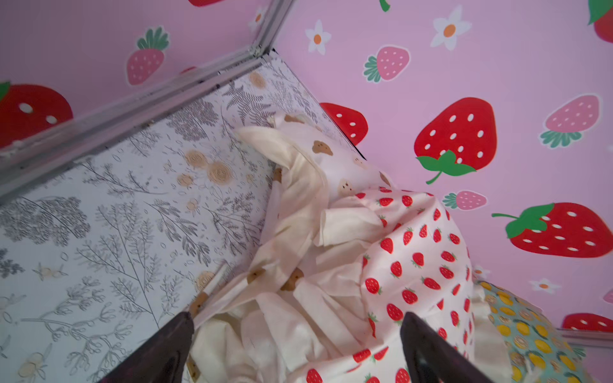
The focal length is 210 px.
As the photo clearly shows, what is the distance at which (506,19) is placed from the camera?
366 millimetres

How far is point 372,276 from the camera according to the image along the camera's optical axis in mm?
234

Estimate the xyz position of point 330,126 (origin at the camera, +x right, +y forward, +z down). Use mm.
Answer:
(82, 572, -179)

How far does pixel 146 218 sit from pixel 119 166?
0.073 m

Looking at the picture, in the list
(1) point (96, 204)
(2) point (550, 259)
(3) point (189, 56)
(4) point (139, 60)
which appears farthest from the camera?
(2) point (550, 259)

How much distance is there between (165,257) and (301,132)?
0.266 m

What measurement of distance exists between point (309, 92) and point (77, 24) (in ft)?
1.487

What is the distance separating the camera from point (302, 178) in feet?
1.120

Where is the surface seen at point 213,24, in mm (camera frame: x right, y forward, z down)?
(-150, 374, -285)

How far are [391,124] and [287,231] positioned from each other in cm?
43.2

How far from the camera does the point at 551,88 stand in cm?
38.9

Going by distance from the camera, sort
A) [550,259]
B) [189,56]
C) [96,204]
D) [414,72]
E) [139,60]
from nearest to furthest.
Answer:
[96,204] < [139,60] < [189,56] < [414,72] < [550,259]

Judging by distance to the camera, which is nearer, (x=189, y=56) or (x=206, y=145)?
(x=206, y=145)

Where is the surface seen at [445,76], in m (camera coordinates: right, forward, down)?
(0.307, 0.450, -0.242)

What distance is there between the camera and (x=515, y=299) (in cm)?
43.9

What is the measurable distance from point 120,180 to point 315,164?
26.2 cm

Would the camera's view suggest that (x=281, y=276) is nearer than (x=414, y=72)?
Yes

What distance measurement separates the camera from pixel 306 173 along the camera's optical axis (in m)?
0.340

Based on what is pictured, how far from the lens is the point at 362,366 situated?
0.190m

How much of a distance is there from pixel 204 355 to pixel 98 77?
0.351m

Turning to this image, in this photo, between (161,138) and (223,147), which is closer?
(161,138)

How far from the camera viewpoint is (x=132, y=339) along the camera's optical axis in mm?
235

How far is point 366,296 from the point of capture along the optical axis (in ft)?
0.732
